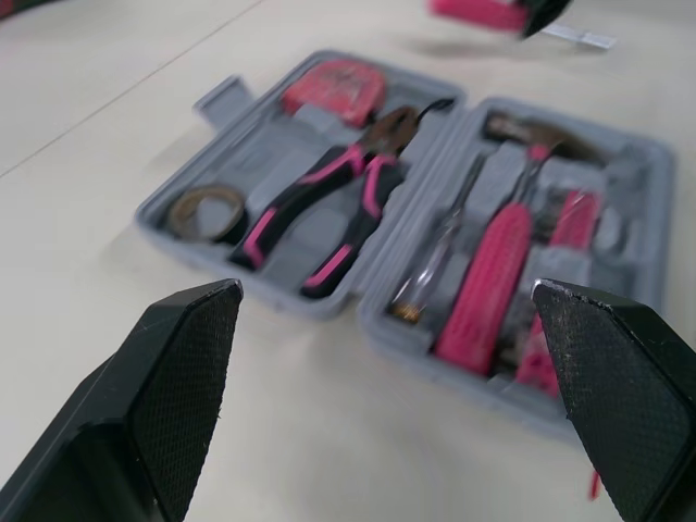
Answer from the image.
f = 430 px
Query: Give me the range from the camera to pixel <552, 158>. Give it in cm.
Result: approx. 25.9 cm
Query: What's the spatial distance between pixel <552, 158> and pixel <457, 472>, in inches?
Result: approx. 7.5 in
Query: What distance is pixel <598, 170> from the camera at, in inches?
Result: approx. 10.0 in
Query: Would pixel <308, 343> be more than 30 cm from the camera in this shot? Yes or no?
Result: no
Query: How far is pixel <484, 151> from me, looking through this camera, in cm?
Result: approx. 26.6 cm
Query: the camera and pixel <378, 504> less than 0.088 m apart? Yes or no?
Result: no
